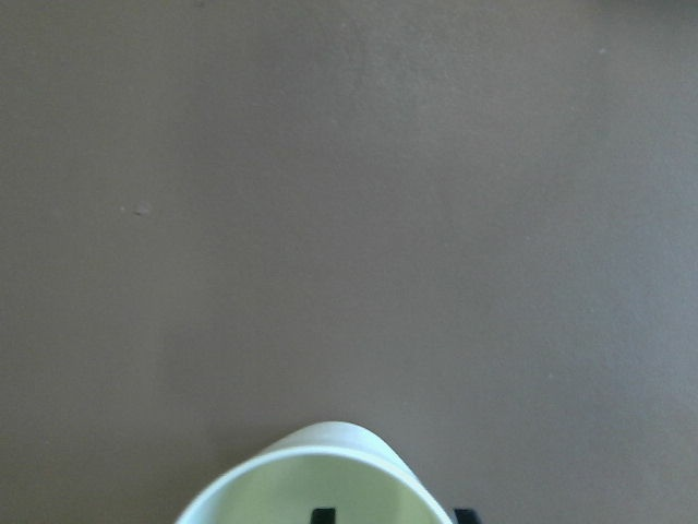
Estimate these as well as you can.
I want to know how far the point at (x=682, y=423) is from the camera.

roughly 204 mm

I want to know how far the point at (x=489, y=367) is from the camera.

roughly 204 mm

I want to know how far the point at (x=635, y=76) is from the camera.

roughly 220 mm

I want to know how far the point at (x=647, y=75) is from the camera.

roughly 221 mm

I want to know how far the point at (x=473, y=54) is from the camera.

roughly 219 mm

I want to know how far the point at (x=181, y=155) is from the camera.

roughly 211 mm

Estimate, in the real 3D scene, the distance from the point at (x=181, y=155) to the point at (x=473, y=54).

roughly 133 mm

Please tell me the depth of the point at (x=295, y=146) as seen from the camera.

roughly 213 mm

